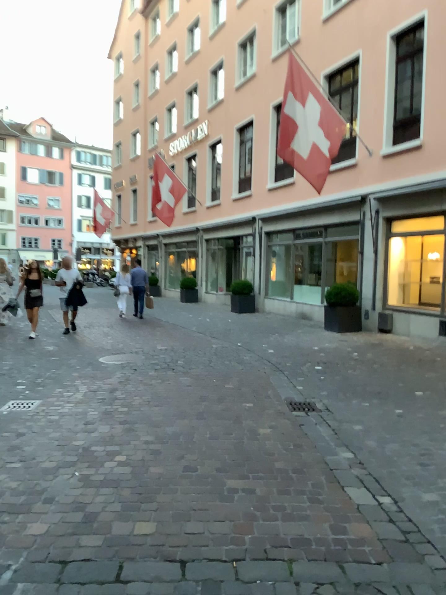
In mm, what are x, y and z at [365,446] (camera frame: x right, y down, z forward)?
(1091, 1187, 3768)

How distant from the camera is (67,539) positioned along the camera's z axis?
7.92 feet

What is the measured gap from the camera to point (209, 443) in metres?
3.74

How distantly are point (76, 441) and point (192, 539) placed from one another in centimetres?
164

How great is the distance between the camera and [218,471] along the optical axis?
10.6ft

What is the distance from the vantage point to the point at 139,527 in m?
2.52

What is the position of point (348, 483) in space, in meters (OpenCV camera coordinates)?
(0.80, 1.22, 3.12)

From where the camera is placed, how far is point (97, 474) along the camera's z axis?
3160 mm

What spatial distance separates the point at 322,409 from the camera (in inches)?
186

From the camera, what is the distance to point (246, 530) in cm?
252

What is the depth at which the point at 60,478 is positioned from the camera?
3.08 meters

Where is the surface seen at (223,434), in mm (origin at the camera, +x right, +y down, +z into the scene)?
(7, 1155, 3963)

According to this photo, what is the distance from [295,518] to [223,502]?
1.36 ft

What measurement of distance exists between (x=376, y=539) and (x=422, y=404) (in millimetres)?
2620

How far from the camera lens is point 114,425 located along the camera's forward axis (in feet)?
13.6
